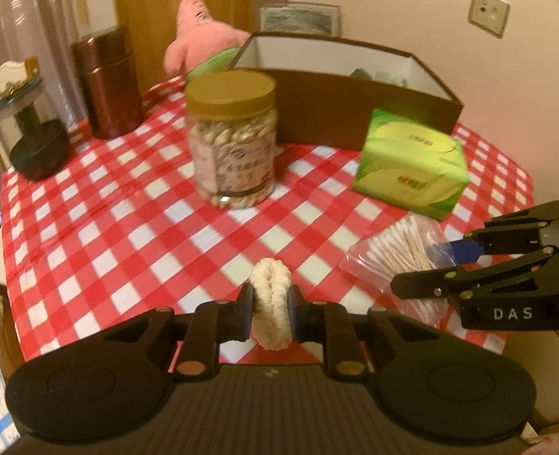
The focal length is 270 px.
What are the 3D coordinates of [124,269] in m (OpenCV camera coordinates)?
(-0.166, 0.045, 0.256)

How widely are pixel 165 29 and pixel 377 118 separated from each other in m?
0.510

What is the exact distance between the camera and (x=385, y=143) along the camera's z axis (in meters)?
0.277

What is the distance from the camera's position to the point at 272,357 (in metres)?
0.216

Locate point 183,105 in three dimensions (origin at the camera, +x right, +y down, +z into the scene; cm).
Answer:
(-18.6, -23.7, 46.7)

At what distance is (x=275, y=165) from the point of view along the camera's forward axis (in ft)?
1.200

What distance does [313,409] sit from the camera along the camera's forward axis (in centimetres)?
4.7

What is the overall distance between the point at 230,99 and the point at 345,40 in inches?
15.48

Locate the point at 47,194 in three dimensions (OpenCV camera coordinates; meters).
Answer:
(-0.366, -0.051, 0.313)

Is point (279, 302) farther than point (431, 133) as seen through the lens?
No

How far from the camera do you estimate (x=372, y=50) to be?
454 mm

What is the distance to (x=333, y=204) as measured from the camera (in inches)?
12.89

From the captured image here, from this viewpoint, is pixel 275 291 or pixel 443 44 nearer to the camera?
pixel 275 291

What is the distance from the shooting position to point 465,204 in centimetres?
34.0

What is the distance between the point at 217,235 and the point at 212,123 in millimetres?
121

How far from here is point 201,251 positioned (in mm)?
279

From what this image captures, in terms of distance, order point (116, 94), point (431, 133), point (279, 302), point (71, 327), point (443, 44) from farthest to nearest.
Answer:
point (443, 44)
point (116, 94)
point (431, 133)
point (71, 327)
point (279, 302)

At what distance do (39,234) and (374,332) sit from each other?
16.00 inches

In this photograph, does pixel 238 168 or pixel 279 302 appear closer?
pixel 279 302

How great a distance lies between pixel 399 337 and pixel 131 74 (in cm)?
50.5

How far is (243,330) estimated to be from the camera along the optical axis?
0.320 feet

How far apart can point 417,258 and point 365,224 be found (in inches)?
5.25

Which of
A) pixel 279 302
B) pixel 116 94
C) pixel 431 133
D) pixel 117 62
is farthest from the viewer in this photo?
pixel 116 94
